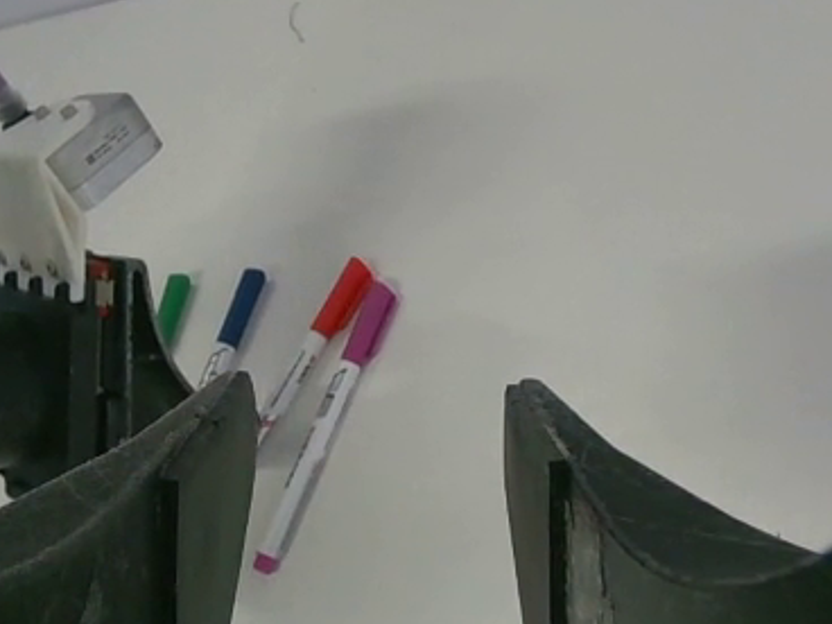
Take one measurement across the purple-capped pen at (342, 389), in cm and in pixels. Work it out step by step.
True span ≈ 14.1 cm
Endpoints: (265, 573), (388, 284)
Span in the image = √((388 - 265)² + (573 - 284)²) = 314 px
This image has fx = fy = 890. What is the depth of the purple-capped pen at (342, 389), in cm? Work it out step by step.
Distance = focal length · true span / span in the image = 890 · 14.1 / 314 = 40.0 cm
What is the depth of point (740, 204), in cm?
38.5
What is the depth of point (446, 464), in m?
0.380
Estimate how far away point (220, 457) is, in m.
0.125
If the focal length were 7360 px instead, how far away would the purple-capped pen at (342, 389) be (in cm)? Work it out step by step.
Distance = focal length · true span / span in the image = 7360 · 14.1 / 314 = 330.5 cm
